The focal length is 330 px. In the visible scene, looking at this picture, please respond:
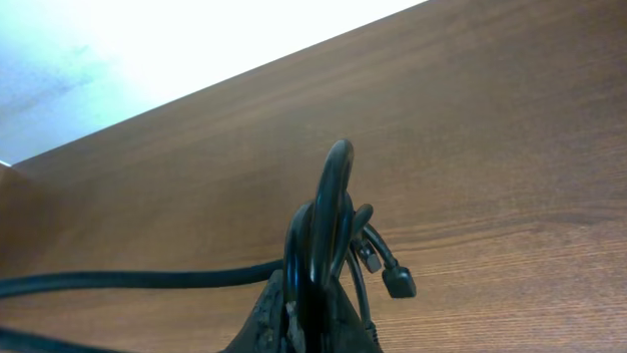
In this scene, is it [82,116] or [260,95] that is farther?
[82,116]

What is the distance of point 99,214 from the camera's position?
0.617 meters

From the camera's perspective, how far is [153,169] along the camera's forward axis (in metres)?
0.619

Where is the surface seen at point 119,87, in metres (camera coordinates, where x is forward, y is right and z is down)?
(0.683, -0.411, -0.188)

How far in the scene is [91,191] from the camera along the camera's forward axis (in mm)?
669

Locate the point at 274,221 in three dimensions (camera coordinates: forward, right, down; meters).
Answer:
(0.446, -0.053, 0.061)

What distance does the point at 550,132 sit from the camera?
0.357 m

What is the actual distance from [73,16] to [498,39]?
2.243 feet

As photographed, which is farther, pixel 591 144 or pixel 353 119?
pixel 353 119

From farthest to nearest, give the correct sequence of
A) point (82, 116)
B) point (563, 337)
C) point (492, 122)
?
1. point (82, 116)
2. point (492, 122)
3. point (563, 337)

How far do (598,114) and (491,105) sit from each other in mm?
104

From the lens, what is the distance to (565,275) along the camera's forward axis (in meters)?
0.290

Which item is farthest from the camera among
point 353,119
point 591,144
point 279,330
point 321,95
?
point 321,95

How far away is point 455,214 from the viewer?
35.5cm

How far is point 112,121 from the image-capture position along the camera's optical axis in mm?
765

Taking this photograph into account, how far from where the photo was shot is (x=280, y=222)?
0.441 m

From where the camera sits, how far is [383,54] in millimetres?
524

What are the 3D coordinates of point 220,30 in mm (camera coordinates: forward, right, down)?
(583, -167, -263)

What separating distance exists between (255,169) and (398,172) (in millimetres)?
221

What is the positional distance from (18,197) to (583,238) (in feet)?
3.556

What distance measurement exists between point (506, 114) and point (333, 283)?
0.394 meters

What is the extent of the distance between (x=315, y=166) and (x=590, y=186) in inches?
12.16

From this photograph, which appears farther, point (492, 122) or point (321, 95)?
point (321, 95)
